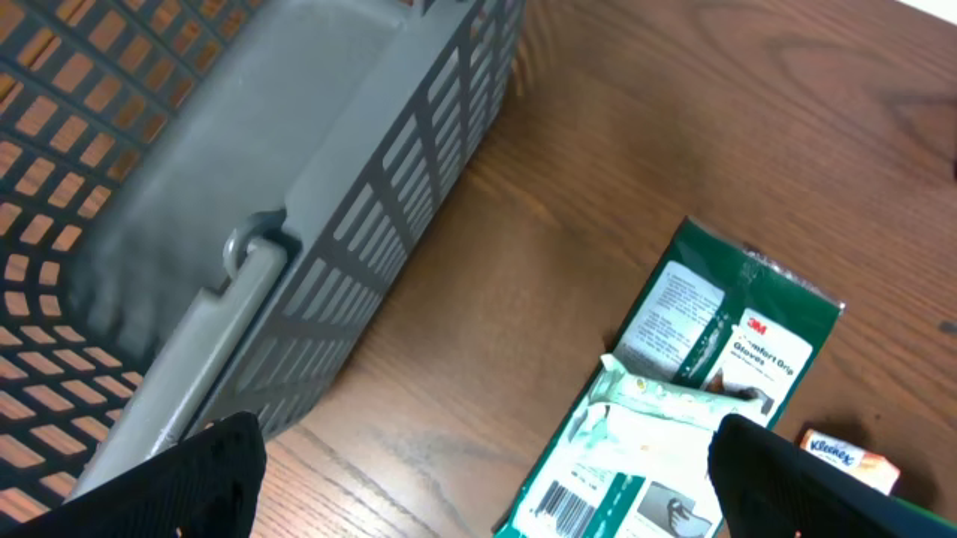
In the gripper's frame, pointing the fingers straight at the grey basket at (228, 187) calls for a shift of 21.3 cm to the left and 4.4 cm down.
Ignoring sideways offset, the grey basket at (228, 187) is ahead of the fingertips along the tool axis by 32.1 cm.
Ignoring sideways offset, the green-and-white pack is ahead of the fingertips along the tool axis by 25.3 cm.
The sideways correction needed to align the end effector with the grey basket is 21.3 cm to the left.
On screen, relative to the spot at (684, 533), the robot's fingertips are higher.
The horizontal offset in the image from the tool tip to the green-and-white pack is 19.4 cm to the right.
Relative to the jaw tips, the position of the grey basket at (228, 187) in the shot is higher.
